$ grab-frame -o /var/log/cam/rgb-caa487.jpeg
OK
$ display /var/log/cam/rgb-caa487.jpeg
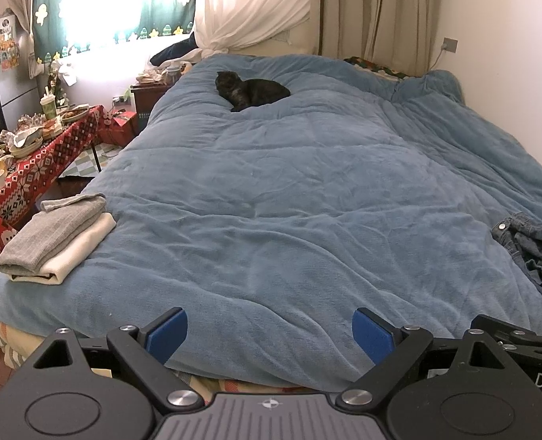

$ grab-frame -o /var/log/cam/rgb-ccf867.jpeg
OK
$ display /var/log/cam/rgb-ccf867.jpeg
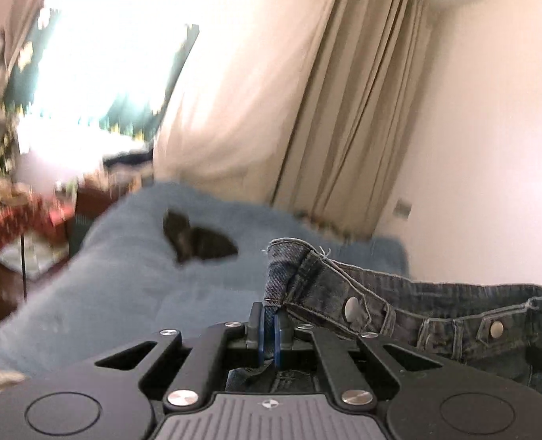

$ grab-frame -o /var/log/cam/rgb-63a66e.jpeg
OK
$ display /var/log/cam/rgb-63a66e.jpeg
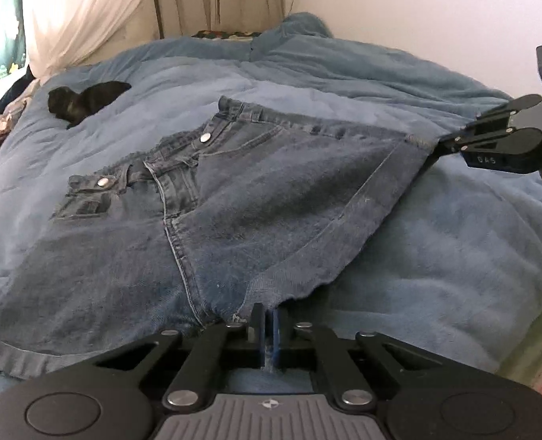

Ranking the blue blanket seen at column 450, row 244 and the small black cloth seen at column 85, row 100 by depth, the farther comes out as the small black cloth.
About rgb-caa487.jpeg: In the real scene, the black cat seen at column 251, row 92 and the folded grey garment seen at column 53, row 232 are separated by 1138 millimetres, point to point.
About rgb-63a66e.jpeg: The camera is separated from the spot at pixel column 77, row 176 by 434 millimetres.
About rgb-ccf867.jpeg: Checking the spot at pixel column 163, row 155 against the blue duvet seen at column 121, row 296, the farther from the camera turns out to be the spot at pixel column 163, row 155.
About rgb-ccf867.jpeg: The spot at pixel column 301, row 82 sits 1735 millimetres from the camera.
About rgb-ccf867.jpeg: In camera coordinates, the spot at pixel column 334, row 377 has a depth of 66 millimetres.
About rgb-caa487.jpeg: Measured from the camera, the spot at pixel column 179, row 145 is 877 millimetres away.
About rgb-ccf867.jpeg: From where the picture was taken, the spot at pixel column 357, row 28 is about 1650 millimetres away.
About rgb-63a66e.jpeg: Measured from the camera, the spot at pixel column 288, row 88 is 558 millimetres away.
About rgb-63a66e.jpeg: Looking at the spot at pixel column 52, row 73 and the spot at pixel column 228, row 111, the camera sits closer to the spot at pixel column 228, row 111.
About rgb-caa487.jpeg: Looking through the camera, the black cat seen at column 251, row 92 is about 1318 millimetres away.
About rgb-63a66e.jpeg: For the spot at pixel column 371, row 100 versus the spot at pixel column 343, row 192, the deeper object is the spot at pixel column 371, row 100.
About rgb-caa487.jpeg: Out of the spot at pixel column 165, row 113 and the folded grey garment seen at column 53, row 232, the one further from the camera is the spot at pixel column 165, row 113.
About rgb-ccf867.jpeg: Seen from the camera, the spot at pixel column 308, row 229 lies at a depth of 1698 millimetres.
